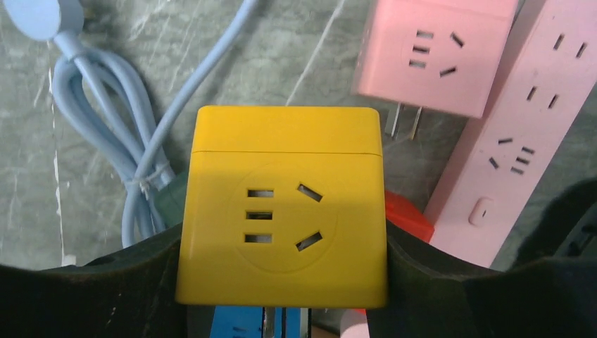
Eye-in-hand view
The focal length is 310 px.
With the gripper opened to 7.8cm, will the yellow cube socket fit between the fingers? yep
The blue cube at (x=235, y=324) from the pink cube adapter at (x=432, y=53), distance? about 17.7cm
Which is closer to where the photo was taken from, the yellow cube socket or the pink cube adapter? the yellow cube socket
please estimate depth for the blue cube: about 17.5cm
